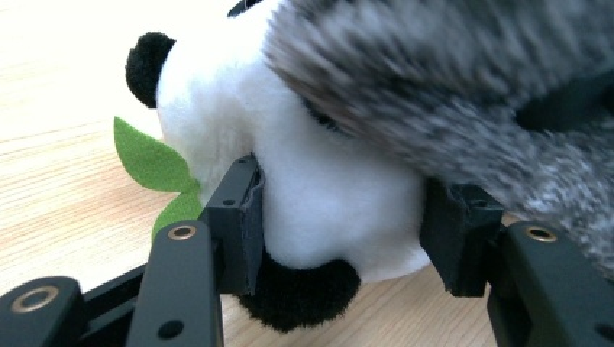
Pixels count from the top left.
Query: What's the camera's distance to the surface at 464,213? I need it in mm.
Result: approx. 61mm
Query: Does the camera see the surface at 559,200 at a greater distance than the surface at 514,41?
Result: yes
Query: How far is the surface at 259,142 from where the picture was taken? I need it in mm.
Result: approx. 79mm
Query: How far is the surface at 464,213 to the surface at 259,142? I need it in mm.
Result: approx. 49mm
